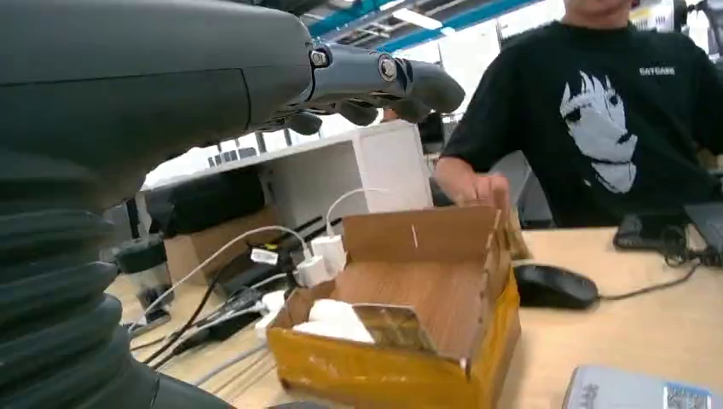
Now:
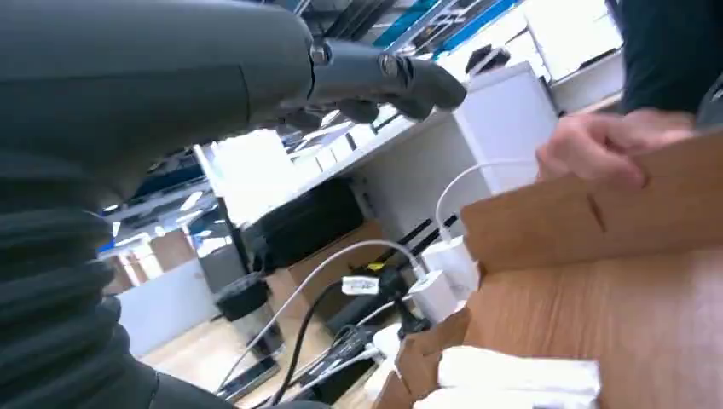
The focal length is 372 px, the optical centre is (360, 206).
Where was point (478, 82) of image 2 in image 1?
[375, 128]
